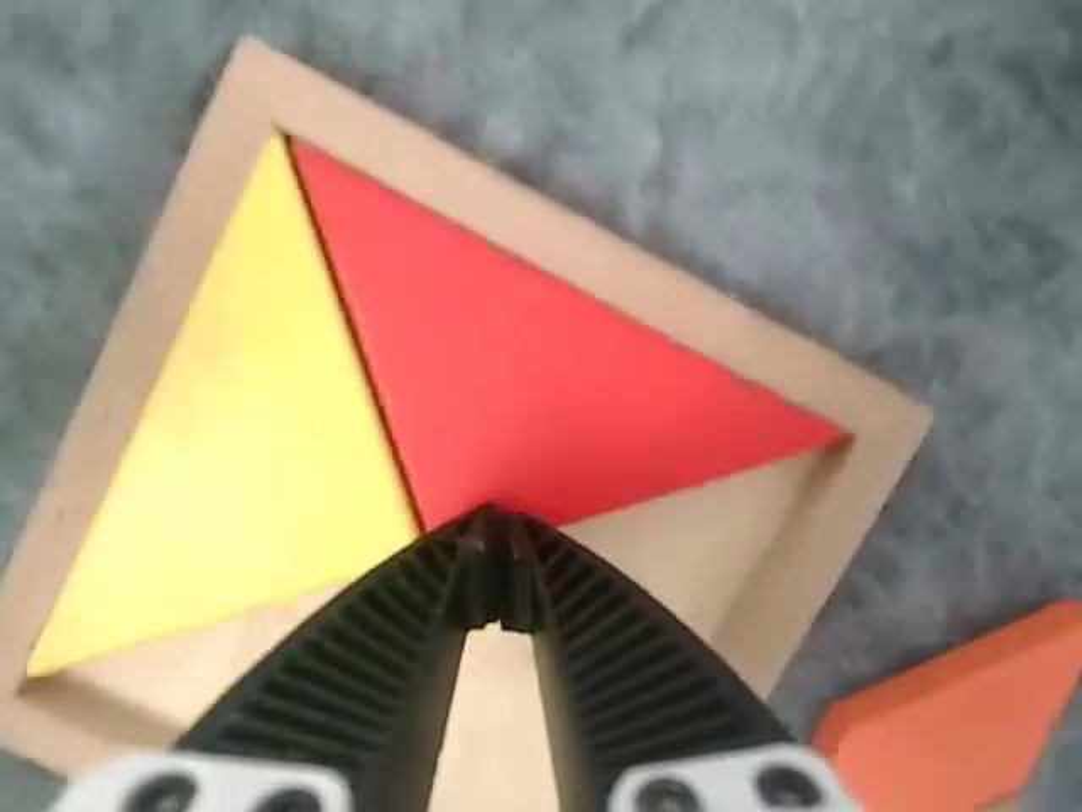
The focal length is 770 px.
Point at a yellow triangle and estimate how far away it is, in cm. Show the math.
Pixel: (257, 491)
Opposite edges: (147, 403), (415, 525)
Size in pixels = sqrt((415 - 147)**2 + (525 - 403)**2) = 294 px
Physical size ~ 4.7 cm
Depth = focal length * physical size / size in pixels = 770 * 4.7 / 294 = 12.3 cm
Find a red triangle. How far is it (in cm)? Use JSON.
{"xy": [535, 401], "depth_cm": 12.4}
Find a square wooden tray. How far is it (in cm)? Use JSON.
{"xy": [761, 542], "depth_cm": 13.2}
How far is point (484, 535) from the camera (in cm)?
11.7
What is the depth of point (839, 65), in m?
0.124
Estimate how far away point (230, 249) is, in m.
0.119
